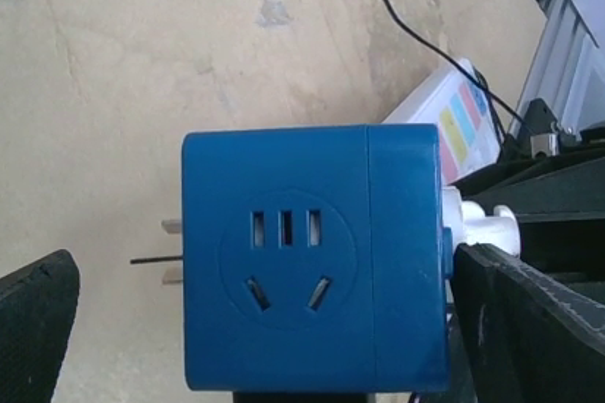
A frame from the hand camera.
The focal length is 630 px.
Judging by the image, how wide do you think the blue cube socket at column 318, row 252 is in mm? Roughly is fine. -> 55
